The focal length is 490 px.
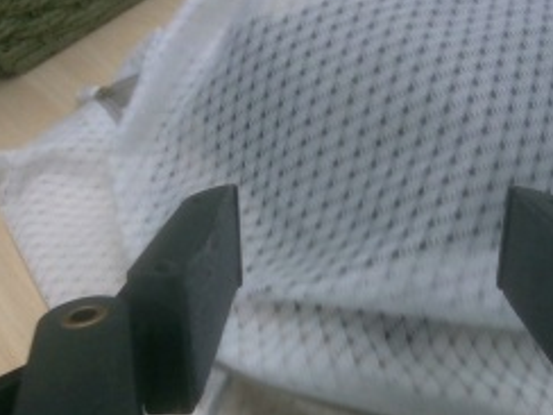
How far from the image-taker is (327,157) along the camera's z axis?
0.15 metres

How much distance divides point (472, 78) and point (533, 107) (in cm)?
2.1

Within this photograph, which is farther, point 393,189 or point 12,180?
point 12,180

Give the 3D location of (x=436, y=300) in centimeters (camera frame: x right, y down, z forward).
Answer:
(4.1, 2.4, 12.4)

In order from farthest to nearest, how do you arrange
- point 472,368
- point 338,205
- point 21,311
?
point 21,311, point 338,205, point 472,368

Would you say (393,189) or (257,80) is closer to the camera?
(393,189)

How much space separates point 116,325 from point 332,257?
0.290 ft

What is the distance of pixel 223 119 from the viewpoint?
0.599 feet

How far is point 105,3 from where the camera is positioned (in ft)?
1.01

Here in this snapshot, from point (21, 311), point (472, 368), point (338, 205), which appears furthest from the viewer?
point (21, 311)

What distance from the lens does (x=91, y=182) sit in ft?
0.78

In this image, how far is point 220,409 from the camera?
0.18m

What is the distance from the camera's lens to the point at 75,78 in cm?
29.3

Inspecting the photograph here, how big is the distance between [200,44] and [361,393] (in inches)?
5.81

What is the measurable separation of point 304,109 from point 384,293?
0.222 feet

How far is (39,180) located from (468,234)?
196 millimetres

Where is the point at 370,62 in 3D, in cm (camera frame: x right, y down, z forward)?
(3.0, -4.7, 15.4)

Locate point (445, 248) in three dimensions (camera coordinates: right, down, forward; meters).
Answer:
(0.045, 0.011, 0.129)

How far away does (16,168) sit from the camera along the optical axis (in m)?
0.24

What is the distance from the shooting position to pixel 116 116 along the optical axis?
0.25m

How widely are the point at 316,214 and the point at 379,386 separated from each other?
54 millimetres

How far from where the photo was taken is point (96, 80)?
29.0 cm

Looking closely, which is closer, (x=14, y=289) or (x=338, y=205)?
(x=338, y=205)
